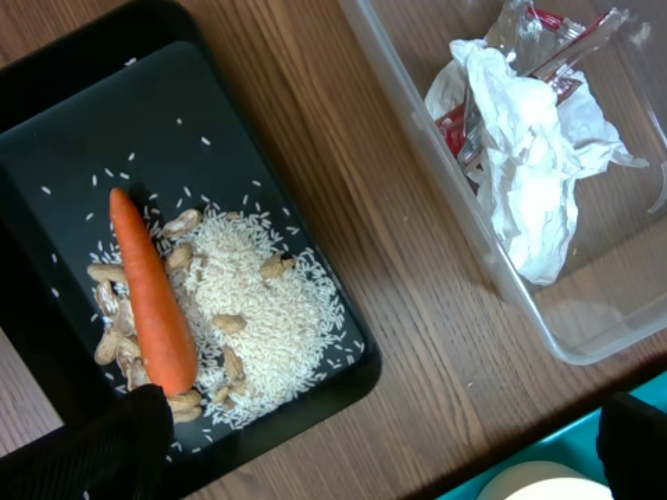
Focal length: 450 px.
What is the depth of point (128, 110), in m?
0.293
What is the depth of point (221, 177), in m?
0.299
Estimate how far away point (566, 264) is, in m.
0.323
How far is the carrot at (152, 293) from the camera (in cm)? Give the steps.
Actual size ≈ 13.2 cm
Endpoints: (125, 193), (180, 393)
Apparent size = √((180 − 125)² + (393 − 193)²) = 207 px
Depth = focal length × actual size / apparent size = 450 × 13.2 / 207 = 28.7 cm
